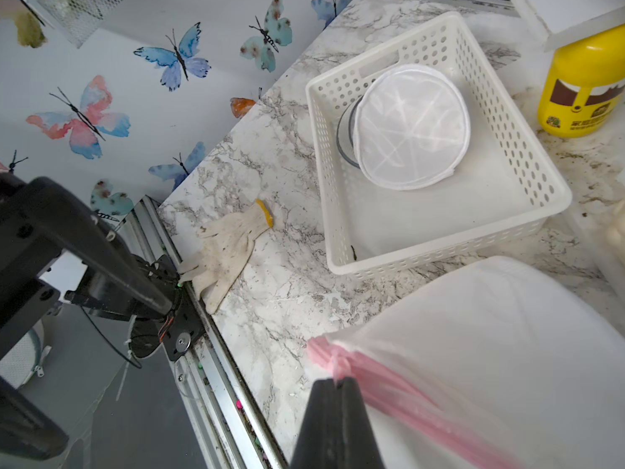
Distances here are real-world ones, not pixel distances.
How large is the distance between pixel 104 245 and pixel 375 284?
0.313 meters

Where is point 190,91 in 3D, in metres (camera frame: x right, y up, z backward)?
(-0.274, 0.302, -0.658)

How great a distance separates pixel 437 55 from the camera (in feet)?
1.509

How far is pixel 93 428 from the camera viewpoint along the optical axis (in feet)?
1.617

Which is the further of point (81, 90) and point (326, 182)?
point (81, 90)

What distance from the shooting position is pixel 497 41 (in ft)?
1.507

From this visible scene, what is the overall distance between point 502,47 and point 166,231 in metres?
0.715

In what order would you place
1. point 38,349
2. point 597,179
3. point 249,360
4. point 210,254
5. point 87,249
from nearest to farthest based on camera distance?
1. point 87,249
2. point 597,179
3. point 249,360
4. point 210,254
5. point 38,349

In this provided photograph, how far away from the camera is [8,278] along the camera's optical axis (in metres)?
0.138

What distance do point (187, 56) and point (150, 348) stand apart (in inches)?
21.70

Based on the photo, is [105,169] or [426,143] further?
[105,169]

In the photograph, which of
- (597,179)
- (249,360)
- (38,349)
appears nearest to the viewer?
(597,179)

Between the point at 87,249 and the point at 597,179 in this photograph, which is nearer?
the point at 87,249

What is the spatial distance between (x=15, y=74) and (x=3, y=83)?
23mm

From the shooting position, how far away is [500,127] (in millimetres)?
355

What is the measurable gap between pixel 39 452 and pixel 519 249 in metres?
0.427

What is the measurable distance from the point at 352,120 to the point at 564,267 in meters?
0.370

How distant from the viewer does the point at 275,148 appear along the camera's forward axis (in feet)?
1.915

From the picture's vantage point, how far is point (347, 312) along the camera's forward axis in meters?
0.387

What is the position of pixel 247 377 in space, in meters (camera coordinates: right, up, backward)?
(-0.094, -0.195, -0.414)

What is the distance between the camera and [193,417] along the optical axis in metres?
0.420

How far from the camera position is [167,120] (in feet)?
2.176

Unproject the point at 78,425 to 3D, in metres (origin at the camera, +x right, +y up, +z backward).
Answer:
(-0.407, -0.311, -0.510)
